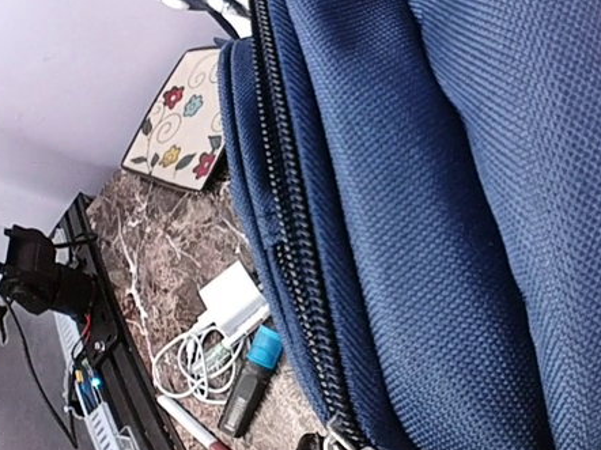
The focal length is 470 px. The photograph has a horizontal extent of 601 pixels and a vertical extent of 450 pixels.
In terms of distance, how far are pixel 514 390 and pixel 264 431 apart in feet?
1.201

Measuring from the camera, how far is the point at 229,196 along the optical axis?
515 millimetres

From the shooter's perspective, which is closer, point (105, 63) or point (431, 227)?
point (431, 227)

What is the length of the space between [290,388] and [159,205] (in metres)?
0.309

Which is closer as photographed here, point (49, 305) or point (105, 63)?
point (49, 305)

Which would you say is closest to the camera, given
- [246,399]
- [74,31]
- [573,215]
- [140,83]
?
[573,215]

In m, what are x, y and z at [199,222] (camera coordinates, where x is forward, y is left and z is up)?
(0.528, 0.116, 0.003)

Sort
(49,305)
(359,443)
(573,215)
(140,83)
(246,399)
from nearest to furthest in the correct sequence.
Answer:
(573,215) → (359,443) → (246,399) → (49,305) → (140,83)

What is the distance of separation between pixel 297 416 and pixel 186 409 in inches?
5.11

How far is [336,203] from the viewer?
74 millimetres

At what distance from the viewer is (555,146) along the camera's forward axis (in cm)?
5.0

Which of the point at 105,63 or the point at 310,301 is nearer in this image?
the point at 310,301

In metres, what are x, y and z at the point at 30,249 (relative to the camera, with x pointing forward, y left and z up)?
(0.485, 0.317, -0.030)

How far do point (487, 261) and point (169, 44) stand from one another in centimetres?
70.6

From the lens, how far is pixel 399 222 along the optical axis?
0.065 meters

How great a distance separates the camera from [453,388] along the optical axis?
60 millimetres

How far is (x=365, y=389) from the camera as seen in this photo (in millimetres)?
70

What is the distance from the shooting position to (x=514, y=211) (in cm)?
5.6

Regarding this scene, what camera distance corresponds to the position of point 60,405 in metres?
0.550

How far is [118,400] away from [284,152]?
0.510 metres

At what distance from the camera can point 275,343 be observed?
39.5 cm

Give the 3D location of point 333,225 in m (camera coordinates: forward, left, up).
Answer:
(0.074, -0.005, 0.000)

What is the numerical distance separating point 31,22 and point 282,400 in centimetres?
57.8
